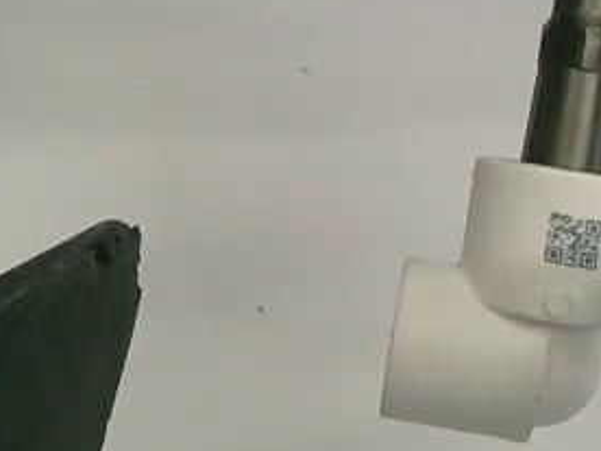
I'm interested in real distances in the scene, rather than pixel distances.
need distance the spot at pixel x=238, y=275 to the spot at pixel x=29, y=297
No need to be exact. Answer: 37 cm
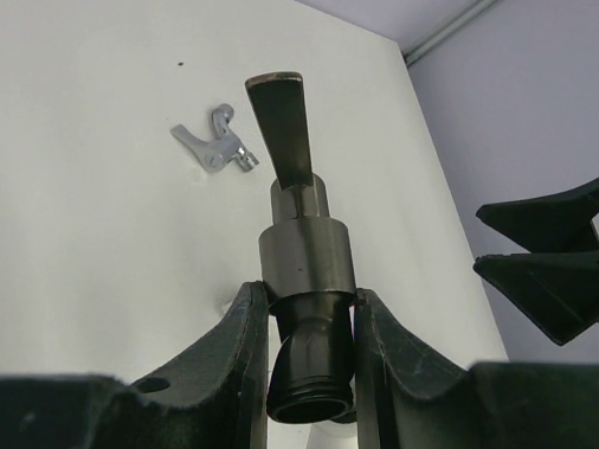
need distance the spot at pixel x=448, y=145 to the spot at pixel x=507, y=232
No need to be exact. Answer: 58 cm
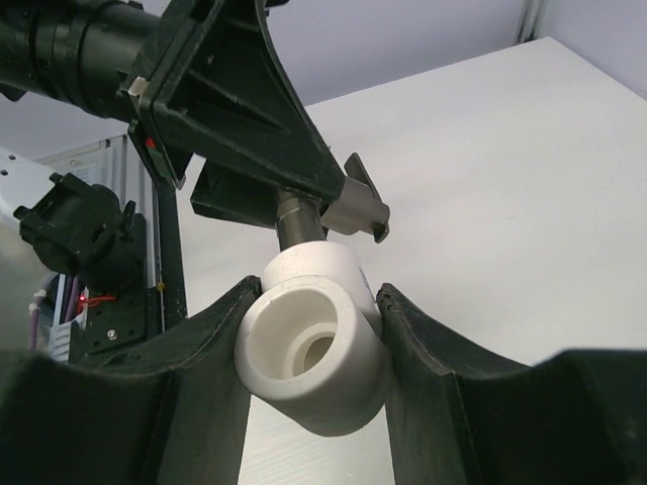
need distance the spot at pixel x=206, y=415 to the spot at pixel x=132, y=209
No need to be exact. Answer: 52 cm
